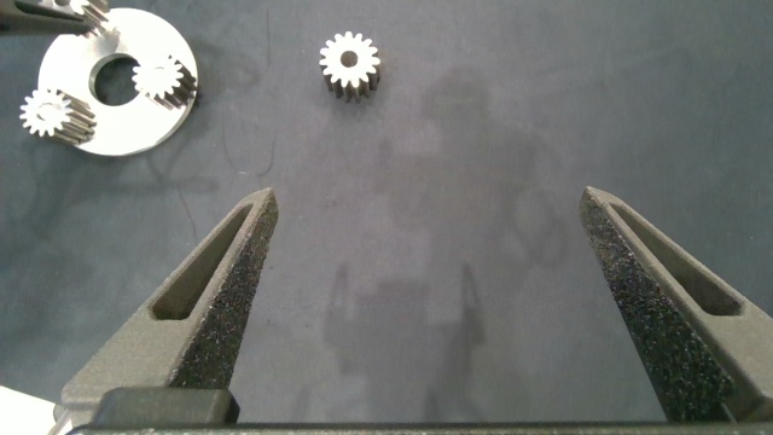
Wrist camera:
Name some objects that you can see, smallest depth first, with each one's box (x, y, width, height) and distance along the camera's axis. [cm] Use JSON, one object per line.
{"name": "small metal gear", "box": [21, 89, 74, 56], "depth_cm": 31.6}
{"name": "small metal gear", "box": [133, 57, 64, 52], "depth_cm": 31.8}
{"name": "small metal gear", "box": [320, 31, 60, 71], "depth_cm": 34.2}

